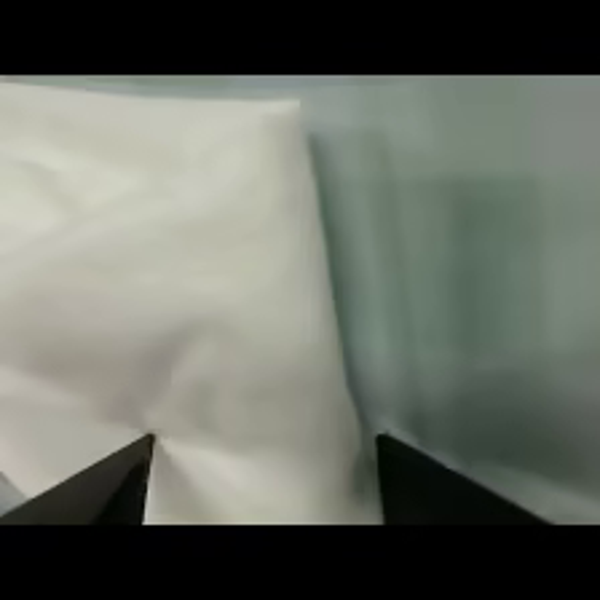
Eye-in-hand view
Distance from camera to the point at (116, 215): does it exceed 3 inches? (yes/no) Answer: Yes.
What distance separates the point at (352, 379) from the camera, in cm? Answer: 17.6 centimeters.
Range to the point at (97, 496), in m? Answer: 0.147 meters.
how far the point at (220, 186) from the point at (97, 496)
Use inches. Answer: 3.5 inches.
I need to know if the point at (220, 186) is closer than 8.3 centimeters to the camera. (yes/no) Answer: No.
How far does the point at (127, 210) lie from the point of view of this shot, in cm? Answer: 18.6 centimeters.
